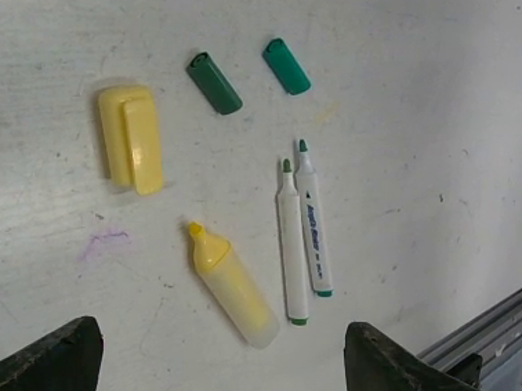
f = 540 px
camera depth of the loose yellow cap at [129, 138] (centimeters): 22.4
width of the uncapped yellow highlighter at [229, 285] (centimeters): 2.3
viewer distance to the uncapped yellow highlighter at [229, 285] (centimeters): 29.8
